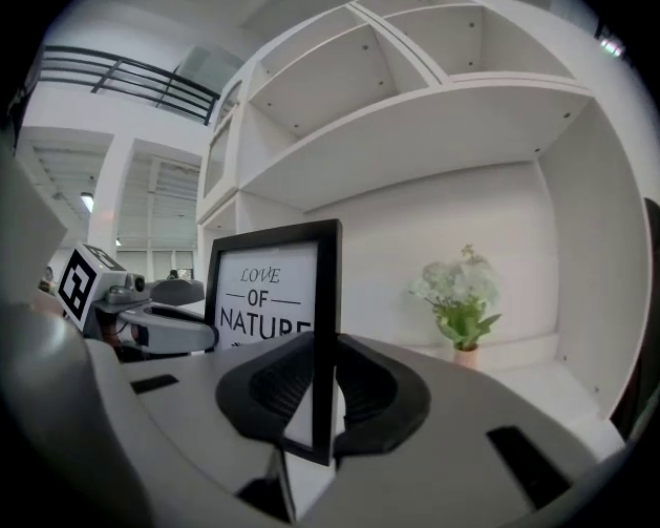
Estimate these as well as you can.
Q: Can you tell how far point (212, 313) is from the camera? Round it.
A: 14 centimetres
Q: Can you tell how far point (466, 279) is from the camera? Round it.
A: 16 centimetres
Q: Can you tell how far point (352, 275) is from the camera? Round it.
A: 45 centimetres
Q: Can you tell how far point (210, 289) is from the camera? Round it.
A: 15 centimetres
